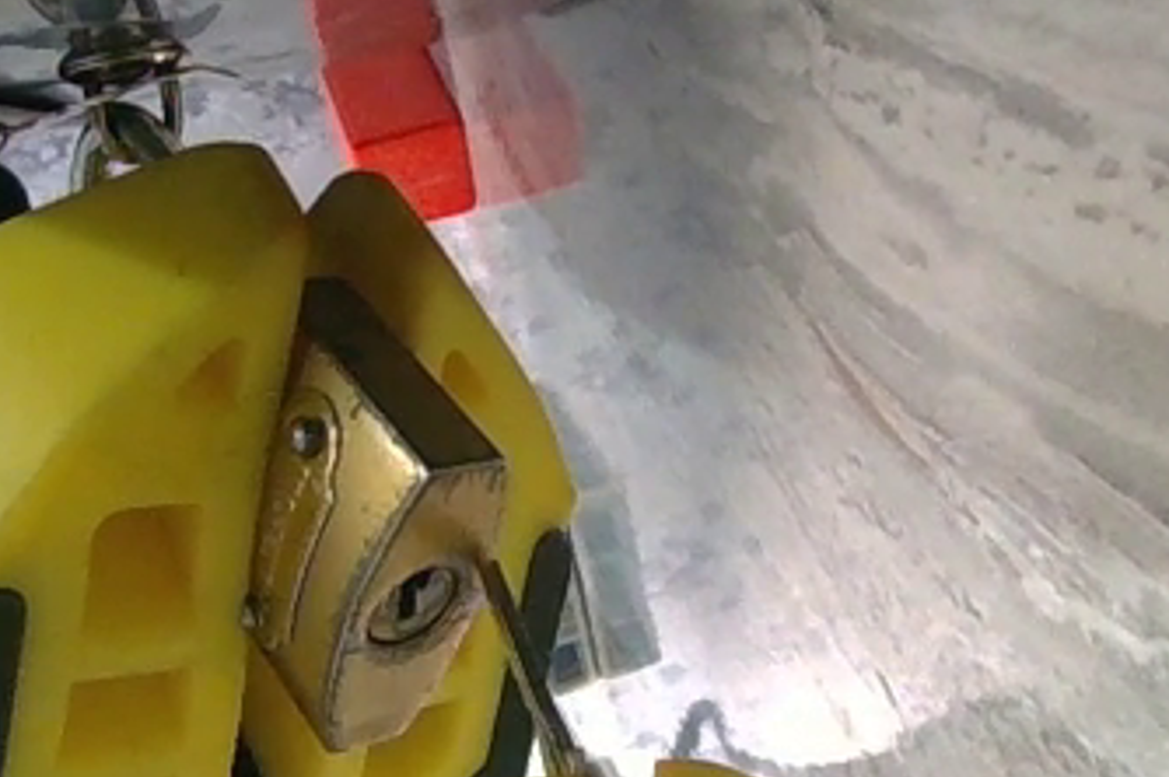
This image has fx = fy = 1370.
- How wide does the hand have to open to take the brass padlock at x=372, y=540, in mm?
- 19 mm.
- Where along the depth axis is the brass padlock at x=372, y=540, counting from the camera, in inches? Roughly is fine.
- 4 in.
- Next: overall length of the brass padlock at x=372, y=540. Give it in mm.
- 33 mm.
